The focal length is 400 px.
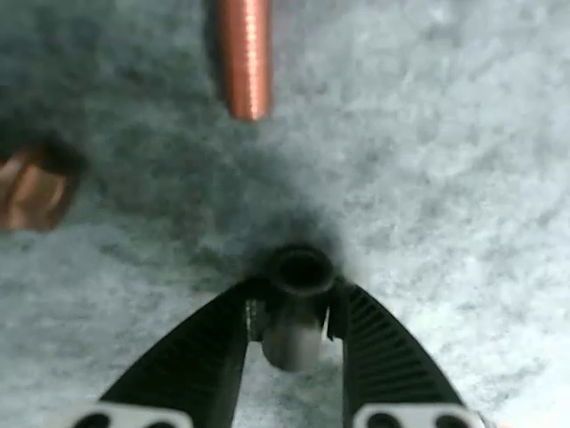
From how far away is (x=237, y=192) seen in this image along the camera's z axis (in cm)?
9.7

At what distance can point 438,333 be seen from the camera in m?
0.14

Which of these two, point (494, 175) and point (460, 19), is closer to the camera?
point (460, 19)

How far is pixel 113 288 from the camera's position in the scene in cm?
11.3

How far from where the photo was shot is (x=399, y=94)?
0.09 m

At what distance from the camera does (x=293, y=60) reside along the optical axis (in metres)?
0.08

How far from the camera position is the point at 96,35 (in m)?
0.07

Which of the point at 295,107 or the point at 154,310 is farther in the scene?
the point at 154,310

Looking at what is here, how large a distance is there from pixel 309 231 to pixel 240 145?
0.101 ft

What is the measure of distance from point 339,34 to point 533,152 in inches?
2.24

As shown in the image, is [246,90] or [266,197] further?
[266,197]

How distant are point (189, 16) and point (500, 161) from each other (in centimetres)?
7.8

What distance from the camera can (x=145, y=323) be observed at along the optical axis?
0.12 meters

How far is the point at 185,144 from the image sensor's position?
0.291ft

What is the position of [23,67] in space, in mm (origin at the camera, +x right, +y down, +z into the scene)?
(-52, -28, 76)

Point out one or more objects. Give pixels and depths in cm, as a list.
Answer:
- black gripped sleeve [299,270]: 11.0 cm

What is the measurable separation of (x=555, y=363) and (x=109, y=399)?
0.537ft

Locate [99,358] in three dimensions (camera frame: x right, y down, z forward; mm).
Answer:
(-64, 47, 132)
